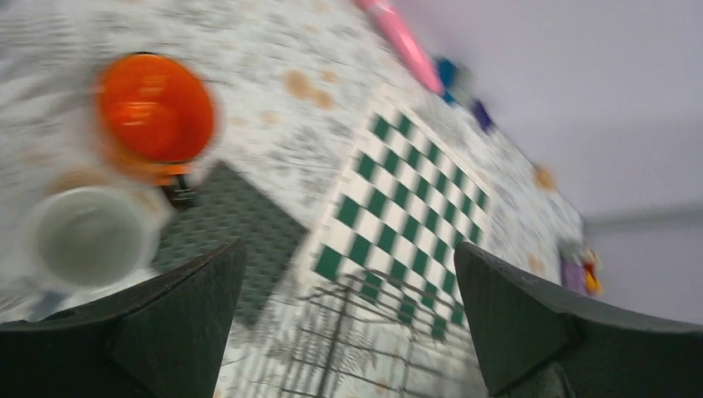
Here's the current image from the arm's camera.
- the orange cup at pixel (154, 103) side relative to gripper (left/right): Left.
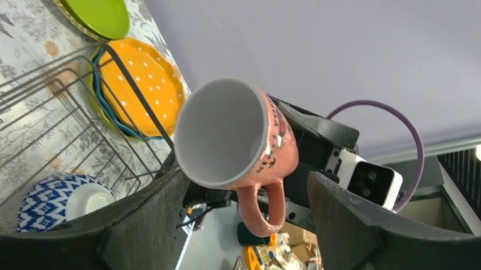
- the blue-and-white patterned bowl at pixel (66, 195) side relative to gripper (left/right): Left.
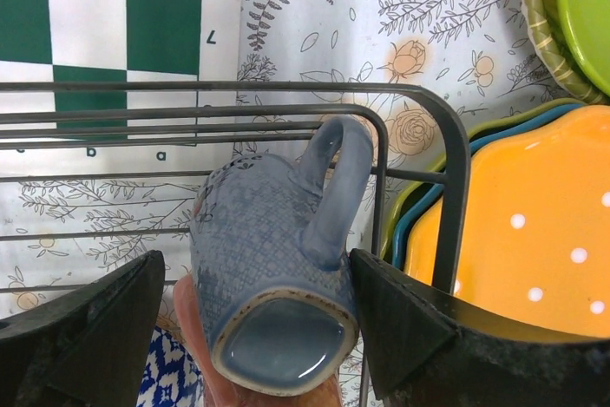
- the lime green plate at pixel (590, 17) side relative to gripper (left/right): Right.
